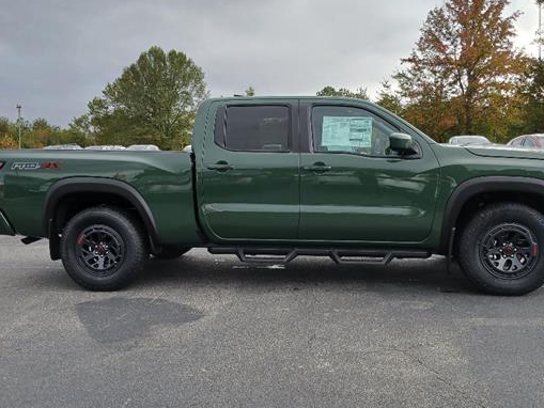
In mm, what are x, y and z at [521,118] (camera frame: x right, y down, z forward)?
(13871, -4794, 25152)

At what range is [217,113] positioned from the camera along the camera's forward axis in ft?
15.8

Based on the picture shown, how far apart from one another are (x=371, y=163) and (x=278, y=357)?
206 centimetres

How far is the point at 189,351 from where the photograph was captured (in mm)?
3326

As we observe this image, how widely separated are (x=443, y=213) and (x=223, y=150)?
221cm

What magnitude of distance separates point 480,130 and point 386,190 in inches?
1031

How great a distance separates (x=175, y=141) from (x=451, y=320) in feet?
178

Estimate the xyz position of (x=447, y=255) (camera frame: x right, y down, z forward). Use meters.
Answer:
(1.70, 0.50, 4.44)

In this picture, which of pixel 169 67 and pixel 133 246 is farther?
pixel 169 67

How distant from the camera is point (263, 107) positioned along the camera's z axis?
4.76m

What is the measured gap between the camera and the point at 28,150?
16.7 feet

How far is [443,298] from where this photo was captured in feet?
14.2

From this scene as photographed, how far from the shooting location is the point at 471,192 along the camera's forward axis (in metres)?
4.22

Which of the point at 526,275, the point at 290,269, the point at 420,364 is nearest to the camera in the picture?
the point at 420,364

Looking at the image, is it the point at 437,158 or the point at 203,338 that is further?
the point at 437,158

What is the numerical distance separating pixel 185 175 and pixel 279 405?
264cm

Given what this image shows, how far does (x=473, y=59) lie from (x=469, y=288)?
24.0 m

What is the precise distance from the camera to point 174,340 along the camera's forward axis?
355cm

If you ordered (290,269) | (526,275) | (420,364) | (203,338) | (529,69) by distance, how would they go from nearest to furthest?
(420,364) < (203,338) < (526,275) < (290,269) < (529,69)

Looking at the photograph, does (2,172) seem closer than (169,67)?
Yes

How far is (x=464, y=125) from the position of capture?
2654 centimetres

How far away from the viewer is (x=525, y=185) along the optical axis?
4.19 m

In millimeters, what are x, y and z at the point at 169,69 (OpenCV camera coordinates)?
(-12792, -16794, 58756)
